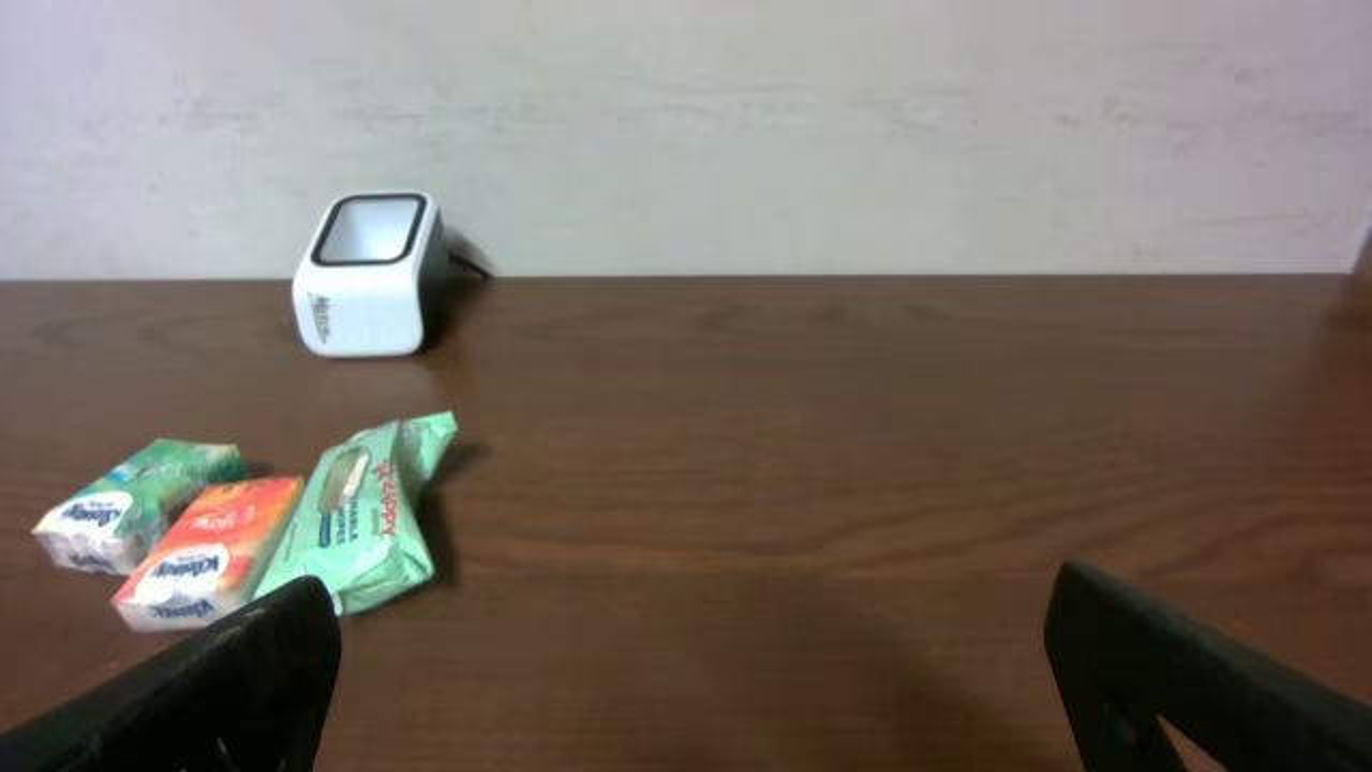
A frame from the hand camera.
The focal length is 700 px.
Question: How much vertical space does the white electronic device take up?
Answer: Its top is 8.6 cm up.

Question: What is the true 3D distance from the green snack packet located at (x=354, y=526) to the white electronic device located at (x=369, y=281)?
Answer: I get 22.3 cm.

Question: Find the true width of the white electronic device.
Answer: Just about 10.1 cm.

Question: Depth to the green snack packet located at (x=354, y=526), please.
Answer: It's roughly 29.6 cm from the lens.

